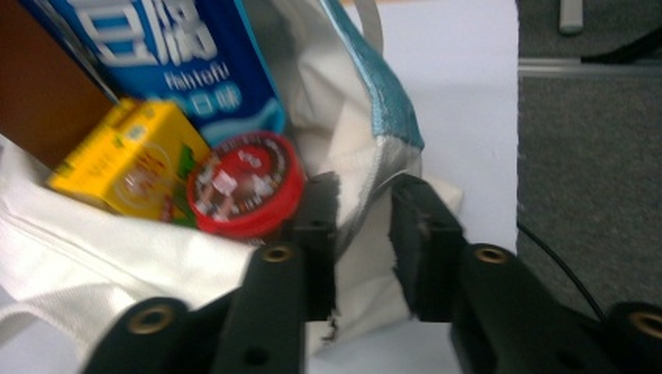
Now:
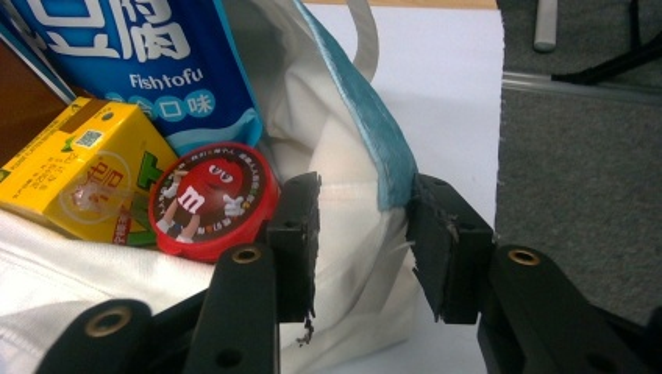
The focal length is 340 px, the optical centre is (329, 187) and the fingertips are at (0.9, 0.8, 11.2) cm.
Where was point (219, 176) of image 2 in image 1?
[249, 162]
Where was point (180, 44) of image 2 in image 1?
[208, 45]
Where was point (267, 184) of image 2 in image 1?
[292, 167]
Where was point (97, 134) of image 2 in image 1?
[142, 129]
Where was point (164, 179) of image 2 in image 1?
[200, 168]
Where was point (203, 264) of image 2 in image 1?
[238, 242]
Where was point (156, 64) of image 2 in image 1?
[190, 66]
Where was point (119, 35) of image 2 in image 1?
[155, 42]
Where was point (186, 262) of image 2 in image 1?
[222, 240]
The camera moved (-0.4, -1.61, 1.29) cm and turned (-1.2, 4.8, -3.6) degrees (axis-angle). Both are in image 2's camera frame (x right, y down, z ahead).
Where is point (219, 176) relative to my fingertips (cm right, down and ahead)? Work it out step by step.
Match in image 1: (249, 162)
Lens distortion: small
Corrected for the turn = (249, 162) rotated by (1.2, -4.8, 3.6) degrees = (220, 148)
Shift in y = 148 - 176 = -28 px
Pixels from centre = 148 - 187 = -39 px
Depth = (focal length · move down - pixels from centre · move ahead) / shift = (340 · (-1.61) - (-39) · 1.29) / (-28) = (-547.4 - (-50.31)) / (-28) = -497.09 / (-28) = 17.8 cm
Right of the camera = (x - centre x) · depth / focal length = (219 - 329) · 17.8 / 340 = -5.8 cm
Down from the camera = (y - centre y) · depth / focal length = (176 - 187) · 17.8 / 340 = -0.6 cm
From the fingertips = (right, down, depth) - fingertips = (-5.8, -0.6, 17.8) - (0.9, 0.8, 11.2) = (-6.7, -1.4, 6.6) cm
If I closed now, would that point be between the fingertips? no
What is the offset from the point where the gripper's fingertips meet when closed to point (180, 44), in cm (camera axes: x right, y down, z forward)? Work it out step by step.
Match in image 1: (208, 45)
Lens distortion: small
Corrected for the turn = (208, 45) rotated by (1.2, -4.8, 3.6) degrees = (183, 23)
Shift in y = 23 - 44 = -21 px
Pixels from centre = 23 - 187 = -164 px
Depth = (focal length · move down - pixels from centre · move ahead) / shift = (340 · (-1.61) - (-164) · 1.29) / (-21) = (-547.4 - (-211.56)) / (-21) = -335.84 / (-21) = 16.0 cm
Right of the camera = (x - centre x) · depth / focal length = (180 - 329) · 16.0 / 340 = -7.0 cm
Down from the camera = (y - centre y) · depth / focal length = (44 - 187) · 16.0 / 340 = -6.7 cm
From the fingertips = (right, down, depth) - fingertips = (-7.0, -6.7, 16.0) - (0.9, 0.8, 11.2) = (-7.9, -7.5, 4.8) cm
If I closed now, would that point be between the fingertips? no
